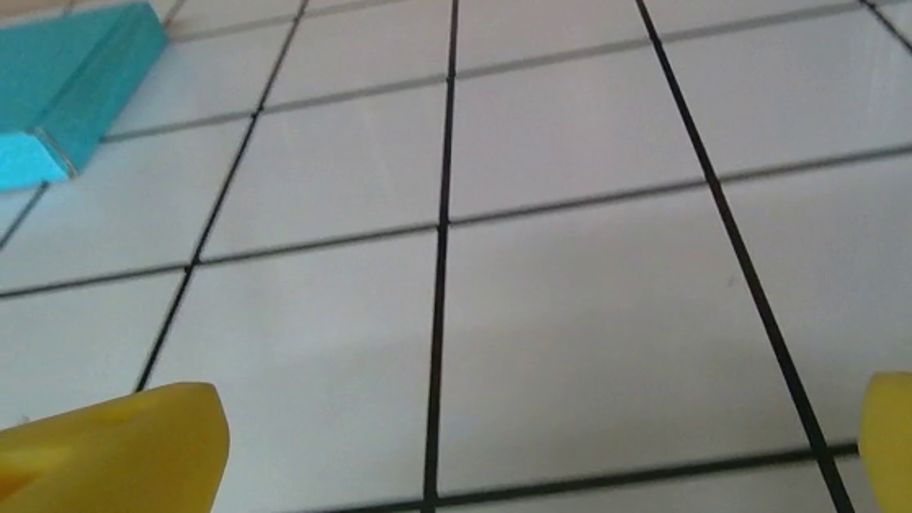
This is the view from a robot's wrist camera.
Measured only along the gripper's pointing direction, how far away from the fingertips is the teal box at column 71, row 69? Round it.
About 0.25 metres, forward only.
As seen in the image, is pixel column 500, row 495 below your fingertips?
Yes.
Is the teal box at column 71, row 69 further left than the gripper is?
yes
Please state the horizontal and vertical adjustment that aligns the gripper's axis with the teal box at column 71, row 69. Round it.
Move 0.24 metres to the left and 0.03 metres down.
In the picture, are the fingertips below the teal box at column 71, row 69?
Yes.
